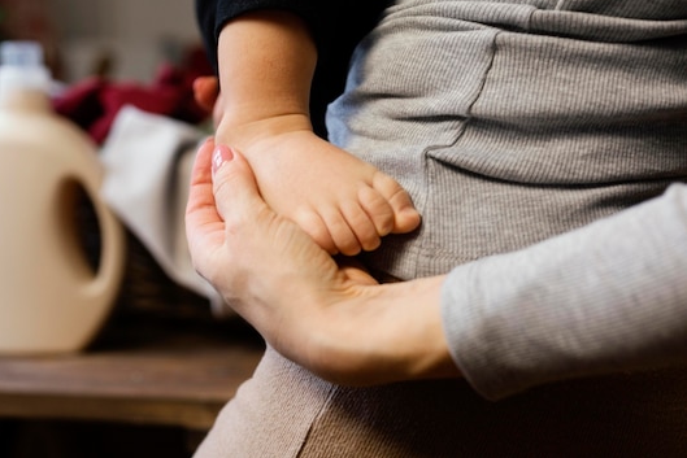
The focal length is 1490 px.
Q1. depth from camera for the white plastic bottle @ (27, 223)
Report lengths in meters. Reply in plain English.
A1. Looks like 1.25 m.

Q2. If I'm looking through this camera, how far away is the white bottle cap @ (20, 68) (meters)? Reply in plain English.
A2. 1.33 m from the camera.

